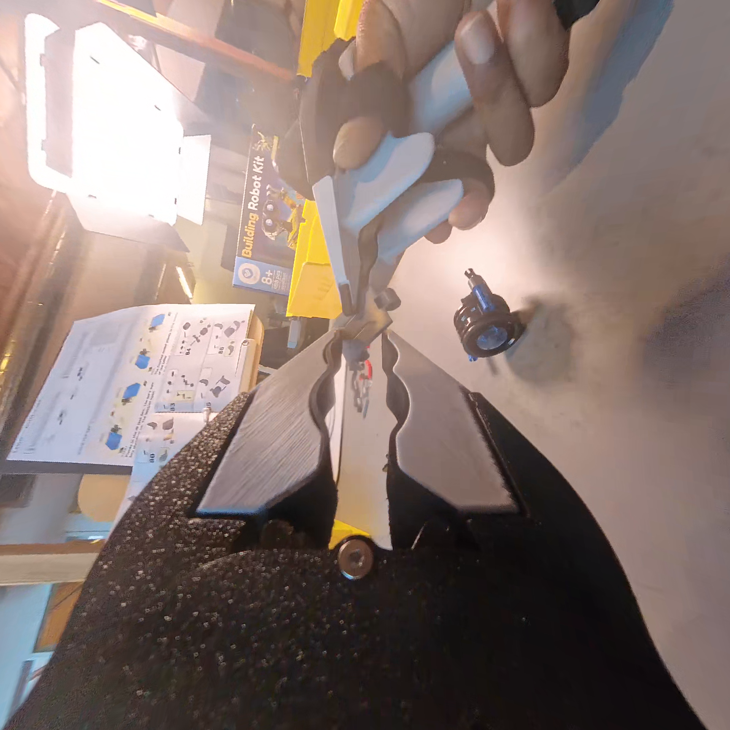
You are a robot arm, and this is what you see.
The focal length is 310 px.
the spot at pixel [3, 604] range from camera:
8.6 feet
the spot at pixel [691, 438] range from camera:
0.3 feet
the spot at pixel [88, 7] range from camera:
8.0 feet
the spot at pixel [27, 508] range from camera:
8.8 feet
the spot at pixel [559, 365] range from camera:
0.5 feet
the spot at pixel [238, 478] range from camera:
0.2 feet
